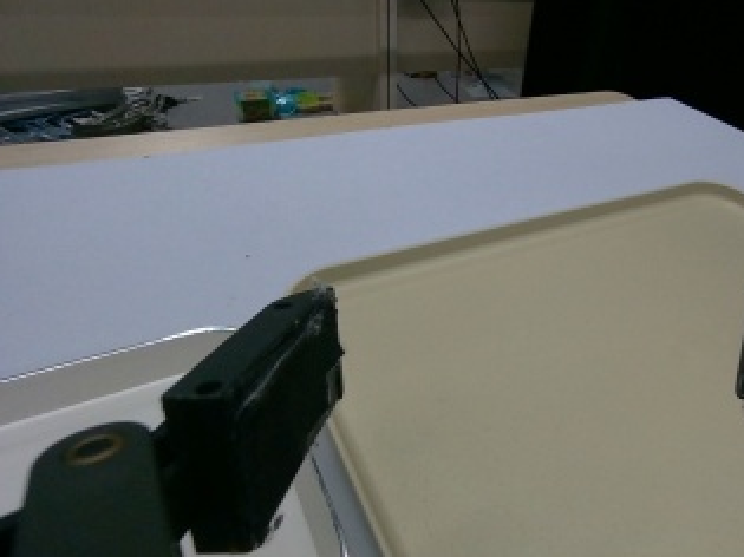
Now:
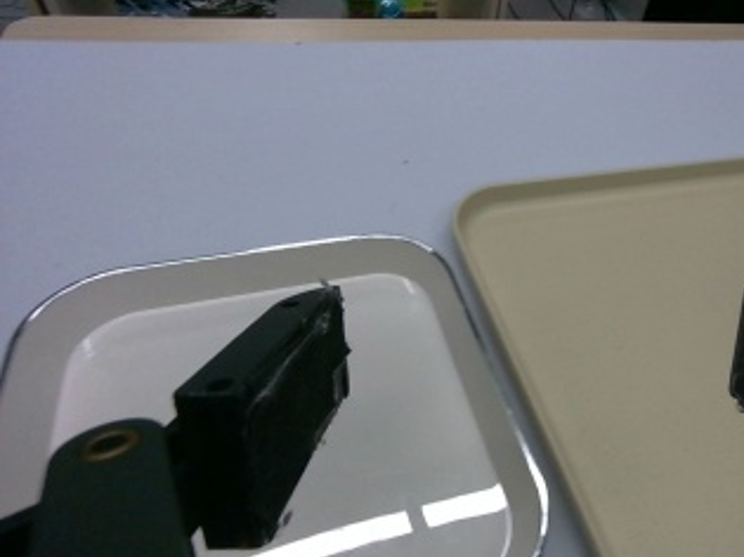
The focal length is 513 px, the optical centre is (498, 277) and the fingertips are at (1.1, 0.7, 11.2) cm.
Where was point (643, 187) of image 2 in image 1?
[478, 248]
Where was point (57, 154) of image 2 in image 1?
out of view
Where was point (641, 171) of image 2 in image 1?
[473, 234]
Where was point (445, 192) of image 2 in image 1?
[285, 279]
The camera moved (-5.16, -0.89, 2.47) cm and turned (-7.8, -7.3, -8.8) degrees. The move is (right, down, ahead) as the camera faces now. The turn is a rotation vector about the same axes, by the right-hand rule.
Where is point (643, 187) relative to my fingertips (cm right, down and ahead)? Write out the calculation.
In image 1: (478, 248)
Lens distortion: small
Without the rotation = (478, 248) rotated by (7.8, 7.3, 8.8) degrees = (554, 179)
Shift in x = 554 - 643 = -89 px
Pixels from centre = 554 - 498 = 56 px
Depth = (focal length * move right - pixels from centre * move ahead) / shift = (513 * (-5.16) - 56 * 2.47) / (-89) = (-2647.08 - 138.32) / (-89) = -2785.4 / (-89) = 31.3 cm
Right of the camera = (x - centre x) * depth / focal length = (643 - 498) * 31.3 / 513 = 8.8 cm
Down from the camera = (y - centre y) * depth / focal length = (187 - 277) * 31.3 / 513 = -5.5 cm
Offset = (right, down, depth) - fingertips = (8.8, -5.5, 31.3) - (1.1, 0.7, 11.2) = (7.7, -6.2, 20.1) cm
Would closing now pinch that exact spot? no
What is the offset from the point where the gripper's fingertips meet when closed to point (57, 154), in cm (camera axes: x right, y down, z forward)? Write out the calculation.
In image 1: out of view, so can't triangulate
Estimated depth: about 24.5 cm
Right of the camera: about -21.3 cm
Down from the camera: about -5.9 cm
Offset = (right, down, depth) - fingertips = (-21.3, -5.9, 24.5) - (1.1, 0.7, 11.2) = (-22.4, -6.6, 13.3) cm
Would closing now pinch that exact spot? no
